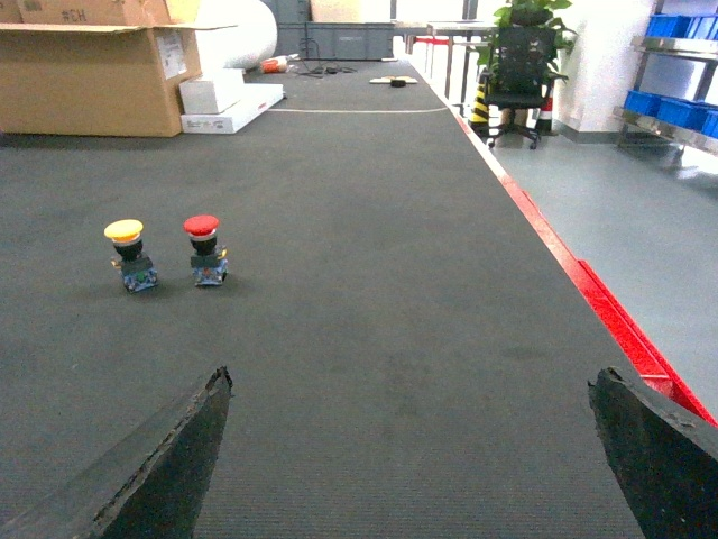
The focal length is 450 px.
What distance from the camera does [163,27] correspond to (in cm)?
104.1

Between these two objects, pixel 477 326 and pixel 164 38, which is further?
pixel 164 38

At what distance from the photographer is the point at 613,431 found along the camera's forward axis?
0.307ft

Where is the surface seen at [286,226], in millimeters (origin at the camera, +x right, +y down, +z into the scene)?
(-124, -82, 697)

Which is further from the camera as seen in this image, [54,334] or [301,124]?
[301,124]

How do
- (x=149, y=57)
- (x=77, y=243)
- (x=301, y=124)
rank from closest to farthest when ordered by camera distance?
(x=77, y=243), (x=149, y=57), (x=301, y=124)

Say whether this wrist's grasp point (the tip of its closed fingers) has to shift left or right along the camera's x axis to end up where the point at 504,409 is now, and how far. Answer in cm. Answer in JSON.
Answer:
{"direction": "right", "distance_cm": 10.7}

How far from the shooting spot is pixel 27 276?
55.4cm

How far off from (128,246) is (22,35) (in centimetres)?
90.0

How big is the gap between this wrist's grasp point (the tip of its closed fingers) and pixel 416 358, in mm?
338

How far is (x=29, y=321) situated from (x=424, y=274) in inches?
17.52

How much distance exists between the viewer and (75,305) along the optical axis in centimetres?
50.1

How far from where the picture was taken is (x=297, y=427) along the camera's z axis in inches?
14.25

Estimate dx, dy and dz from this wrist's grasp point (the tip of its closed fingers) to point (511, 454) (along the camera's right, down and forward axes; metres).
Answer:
(0.101, 0.111, 0.242)

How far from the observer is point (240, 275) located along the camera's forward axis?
1.843 feet

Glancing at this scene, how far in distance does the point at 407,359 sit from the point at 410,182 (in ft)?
1.725

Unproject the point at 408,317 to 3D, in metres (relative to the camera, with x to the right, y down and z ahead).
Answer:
(0.046, 0.042, 0.493)

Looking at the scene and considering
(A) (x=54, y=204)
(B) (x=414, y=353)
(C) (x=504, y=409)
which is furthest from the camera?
(A) (x=54, y=204)

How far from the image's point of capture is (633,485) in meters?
0.089

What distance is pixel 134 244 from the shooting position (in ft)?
1.636

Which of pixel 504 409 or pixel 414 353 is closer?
pixel 504 409

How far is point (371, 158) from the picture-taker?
100.3 centimetres

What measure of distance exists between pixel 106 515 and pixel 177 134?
1.263 m

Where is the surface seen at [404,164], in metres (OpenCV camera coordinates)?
(0.080, -0.247, 0.973)

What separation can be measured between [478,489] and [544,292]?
29.0cm

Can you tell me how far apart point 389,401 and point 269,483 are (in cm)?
11.7

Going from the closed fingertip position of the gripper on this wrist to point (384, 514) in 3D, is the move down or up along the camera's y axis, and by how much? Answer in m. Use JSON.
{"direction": "down", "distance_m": 0.136}
